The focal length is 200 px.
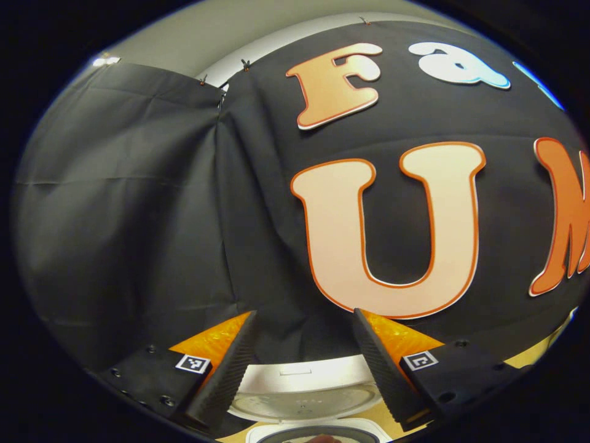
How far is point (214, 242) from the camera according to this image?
1.860ft

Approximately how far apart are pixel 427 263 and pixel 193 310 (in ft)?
1.902

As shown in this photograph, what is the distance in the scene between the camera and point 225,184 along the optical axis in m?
0.613

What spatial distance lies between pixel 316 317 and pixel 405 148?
0.484 metres

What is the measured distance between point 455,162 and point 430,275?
205mm

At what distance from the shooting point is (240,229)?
0.581 meters

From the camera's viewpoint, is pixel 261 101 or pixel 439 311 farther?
pixel 261 101

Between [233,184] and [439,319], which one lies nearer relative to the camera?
[439,319]

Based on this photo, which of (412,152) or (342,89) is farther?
(342,89)

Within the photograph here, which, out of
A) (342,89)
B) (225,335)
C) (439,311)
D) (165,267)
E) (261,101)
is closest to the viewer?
(225,335)

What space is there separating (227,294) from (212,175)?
446 millimetres

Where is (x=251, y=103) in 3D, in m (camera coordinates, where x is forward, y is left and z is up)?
(0.587, 0.166, 0.492)

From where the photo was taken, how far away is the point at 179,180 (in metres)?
0.519

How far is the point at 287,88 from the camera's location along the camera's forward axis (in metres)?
0.464

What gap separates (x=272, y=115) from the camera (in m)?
0.505

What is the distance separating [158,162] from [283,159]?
382 millimetres

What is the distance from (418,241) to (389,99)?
0.308 metres

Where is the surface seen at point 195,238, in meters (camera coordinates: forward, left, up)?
(0.524, 0.294, -0.055)

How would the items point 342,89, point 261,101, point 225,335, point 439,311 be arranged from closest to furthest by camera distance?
point 225,335, point 439,311, point 342,89, point 261,101

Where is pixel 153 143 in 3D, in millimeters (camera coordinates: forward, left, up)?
(452, 446, 277)

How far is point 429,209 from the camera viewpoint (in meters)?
0.245

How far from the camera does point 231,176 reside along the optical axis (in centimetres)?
61.3

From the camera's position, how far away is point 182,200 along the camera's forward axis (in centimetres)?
51.8
